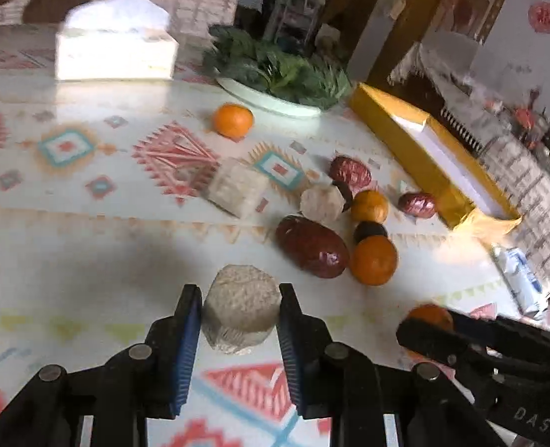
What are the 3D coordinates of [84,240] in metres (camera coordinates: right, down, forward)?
(-0.106, 0.010, 0.147)

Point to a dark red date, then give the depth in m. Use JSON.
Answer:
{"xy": [312, 246], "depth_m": 0.182}

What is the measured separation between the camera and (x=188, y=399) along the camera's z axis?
0.117m

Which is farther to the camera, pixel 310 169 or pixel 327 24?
pixel 327 24

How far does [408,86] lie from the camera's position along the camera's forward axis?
1.568 m

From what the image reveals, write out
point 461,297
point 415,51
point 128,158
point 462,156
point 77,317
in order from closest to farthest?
point 77,317, point 128,158, point 461,297, point 462,156, point 415,51

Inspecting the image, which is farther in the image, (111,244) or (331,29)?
(331,29)

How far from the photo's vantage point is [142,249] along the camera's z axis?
161mm

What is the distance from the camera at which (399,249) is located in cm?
25.9

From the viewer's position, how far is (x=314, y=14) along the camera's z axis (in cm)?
313.1

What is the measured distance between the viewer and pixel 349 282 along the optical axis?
207 millimetres

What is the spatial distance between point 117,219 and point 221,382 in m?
0.111

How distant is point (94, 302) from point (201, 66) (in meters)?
0.371

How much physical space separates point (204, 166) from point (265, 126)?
0.372 ft

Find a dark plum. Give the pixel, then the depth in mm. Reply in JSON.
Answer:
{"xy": [370, 230], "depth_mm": 223}

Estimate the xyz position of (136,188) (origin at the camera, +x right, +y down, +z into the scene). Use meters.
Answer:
(-0.092, -0.023, 0.189)

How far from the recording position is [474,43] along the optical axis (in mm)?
1166

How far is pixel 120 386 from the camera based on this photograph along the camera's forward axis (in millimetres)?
59

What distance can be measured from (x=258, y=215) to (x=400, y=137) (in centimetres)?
28.7
